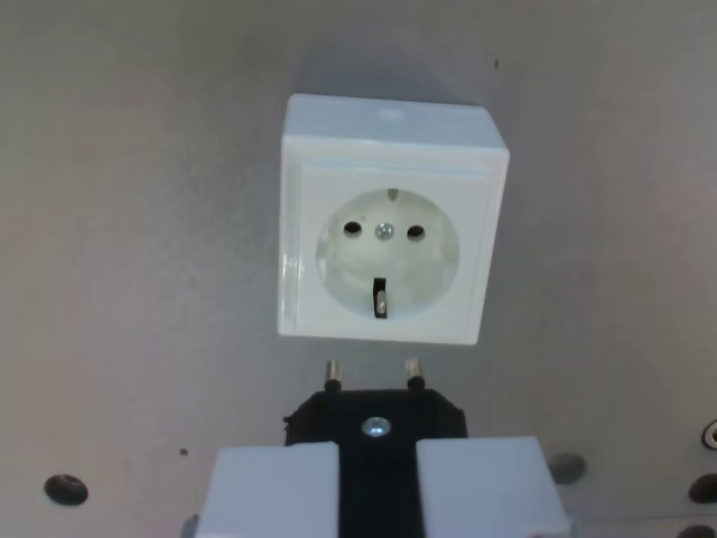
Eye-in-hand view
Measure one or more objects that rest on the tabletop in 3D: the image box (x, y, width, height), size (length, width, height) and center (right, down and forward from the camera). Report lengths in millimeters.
1. white power socket: [278, 94, 231, 250], [60, 58, 52], [7, -17, 205] mm

